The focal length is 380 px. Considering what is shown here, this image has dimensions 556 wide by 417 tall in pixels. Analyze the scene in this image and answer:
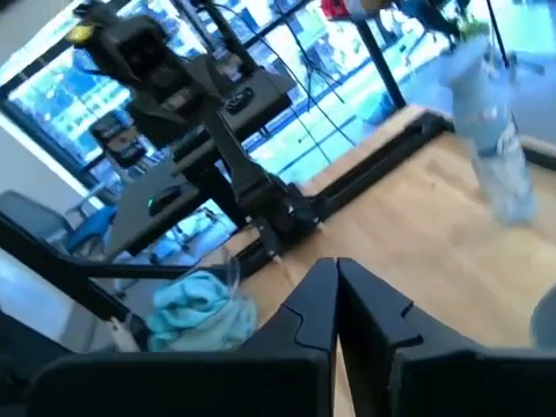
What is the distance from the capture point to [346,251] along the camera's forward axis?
644 mm

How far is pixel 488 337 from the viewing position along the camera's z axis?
1.312 feet

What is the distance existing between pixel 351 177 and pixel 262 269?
0.265 m

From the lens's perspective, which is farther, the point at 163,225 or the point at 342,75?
the point at 342,75

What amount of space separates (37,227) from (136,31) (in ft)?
10.646

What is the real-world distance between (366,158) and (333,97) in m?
3.098

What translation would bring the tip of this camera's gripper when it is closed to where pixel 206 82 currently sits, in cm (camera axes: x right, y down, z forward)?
(-9.8, -16.1, 32.2)

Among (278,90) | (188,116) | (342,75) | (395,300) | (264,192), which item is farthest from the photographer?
(342,75)

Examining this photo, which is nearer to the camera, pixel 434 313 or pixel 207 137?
pixel 434 313

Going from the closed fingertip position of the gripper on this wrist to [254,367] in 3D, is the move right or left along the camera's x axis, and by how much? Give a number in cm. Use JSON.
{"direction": "left", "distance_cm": 2.0}

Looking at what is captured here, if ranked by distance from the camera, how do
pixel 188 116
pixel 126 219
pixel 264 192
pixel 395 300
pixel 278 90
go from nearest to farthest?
1. pixel 395 300
2. pixel 188 116
3. pixel 264 192
4. pixel 278 90
5. pixel 126 219

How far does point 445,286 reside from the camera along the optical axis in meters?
0.479

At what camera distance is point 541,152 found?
1.722 ft

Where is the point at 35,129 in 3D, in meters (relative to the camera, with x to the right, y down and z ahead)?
(-2.078, -0.683, 3.347)

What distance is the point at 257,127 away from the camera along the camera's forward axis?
1126 mm

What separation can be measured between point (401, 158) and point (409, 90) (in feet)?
8.425

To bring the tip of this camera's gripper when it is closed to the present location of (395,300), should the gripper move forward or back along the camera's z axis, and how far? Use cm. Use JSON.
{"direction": "back", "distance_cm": 3.3}

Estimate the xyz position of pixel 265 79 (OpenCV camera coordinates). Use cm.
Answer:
(-3.9, -44.1, 128.4)

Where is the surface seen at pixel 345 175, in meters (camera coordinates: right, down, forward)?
(0.146, -0.071, 0.798)

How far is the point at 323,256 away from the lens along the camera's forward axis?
2.213 feet

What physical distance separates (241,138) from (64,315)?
2.924 m

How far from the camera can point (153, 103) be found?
0.411m

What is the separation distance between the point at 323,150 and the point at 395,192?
243.2cm

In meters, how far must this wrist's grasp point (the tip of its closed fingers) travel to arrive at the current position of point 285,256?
0.639

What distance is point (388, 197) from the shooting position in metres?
0.685

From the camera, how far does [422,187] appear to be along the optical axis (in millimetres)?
651
